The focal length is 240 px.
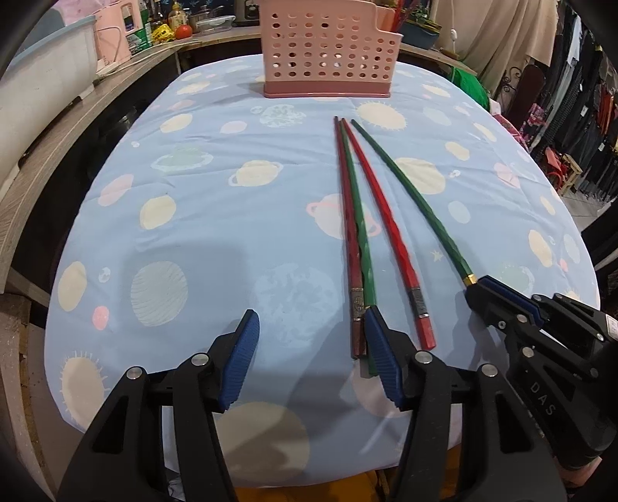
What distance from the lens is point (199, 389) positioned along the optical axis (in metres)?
0.06

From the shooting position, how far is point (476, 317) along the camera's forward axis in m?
0.13

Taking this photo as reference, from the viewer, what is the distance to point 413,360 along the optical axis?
0.240ft

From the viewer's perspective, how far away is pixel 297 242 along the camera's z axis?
154mm

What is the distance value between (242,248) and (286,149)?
109 mm

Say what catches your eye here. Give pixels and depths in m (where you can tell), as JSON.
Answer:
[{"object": "dark red chopstick", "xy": [347, 231], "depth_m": 0.158}, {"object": "bright red chopstick", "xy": [393, 233], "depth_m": 0.156}, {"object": "wooden side counter", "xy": [58, 154]}, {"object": "pink perforated utensil basket", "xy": [328, 46], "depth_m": 0.210}, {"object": "planet-print tablecloth", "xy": [216, 216], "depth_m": 0.163}]

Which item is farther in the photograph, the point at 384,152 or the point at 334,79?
the point at 334,79

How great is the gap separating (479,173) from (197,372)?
298 mm

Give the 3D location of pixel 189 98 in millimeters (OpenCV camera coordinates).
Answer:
(-184, -233, 275)

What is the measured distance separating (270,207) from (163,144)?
6.64 inches

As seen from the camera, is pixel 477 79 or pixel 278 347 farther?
pixel 477 79

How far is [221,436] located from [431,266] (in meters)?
0.17

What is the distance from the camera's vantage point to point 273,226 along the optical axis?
0.524 feet

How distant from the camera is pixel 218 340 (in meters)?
0.09

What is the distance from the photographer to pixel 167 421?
0.09 meters

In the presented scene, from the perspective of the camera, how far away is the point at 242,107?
248mm

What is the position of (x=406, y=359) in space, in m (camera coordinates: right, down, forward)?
(0.036, 0.040, 0.076)

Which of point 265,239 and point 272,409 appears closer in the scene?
point 272,409
